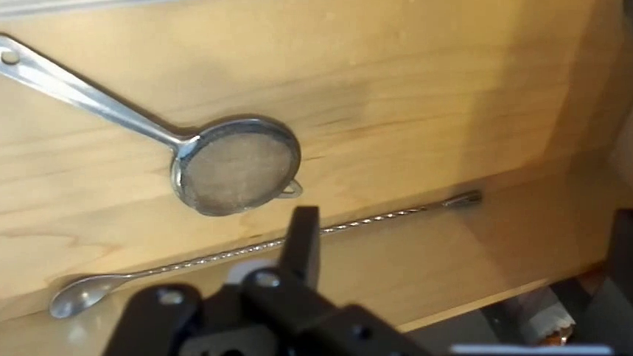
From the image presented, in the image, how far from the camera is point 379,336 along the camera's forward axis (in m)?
0.09

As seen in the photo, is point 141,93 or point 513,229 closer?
point 141,93

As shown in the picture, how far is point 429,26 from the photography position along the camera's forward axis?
0.983 feet

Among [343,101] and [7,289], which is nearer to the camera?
[343,101]

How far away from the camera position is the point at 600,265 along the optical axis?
1.282 ft

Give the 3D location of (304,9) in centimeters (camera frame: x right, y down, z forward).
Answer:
(-0.6, -8.4, 26.9)

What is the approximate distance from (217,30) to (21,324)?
23.4cm

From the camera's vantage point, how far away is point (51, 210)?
0.31 metres

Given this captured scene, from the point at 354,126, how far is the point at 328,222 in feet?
0.29

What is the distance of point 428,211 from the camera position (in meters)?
0.42

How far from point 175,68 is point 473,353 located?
223 mm

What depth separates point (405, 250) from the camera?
39.4 centimetres

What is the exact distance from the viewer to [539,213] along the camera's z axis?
417 millimetres

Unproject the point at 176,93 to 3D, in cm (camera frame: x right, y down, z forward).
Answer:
(-7.1, -4.3, 28.1)

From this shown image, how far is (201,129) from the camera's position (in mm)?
303

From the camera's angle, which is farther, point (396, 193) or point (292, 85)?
point (396, 193)

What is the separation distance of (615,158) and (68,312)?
1.420 ft

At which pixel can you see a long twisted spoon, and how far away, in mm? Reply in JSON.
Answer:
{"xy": [208, 256], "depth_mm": 378}

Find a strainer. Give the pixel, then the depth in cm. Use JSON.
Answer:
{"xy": [242, 166], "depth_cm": 32.7}
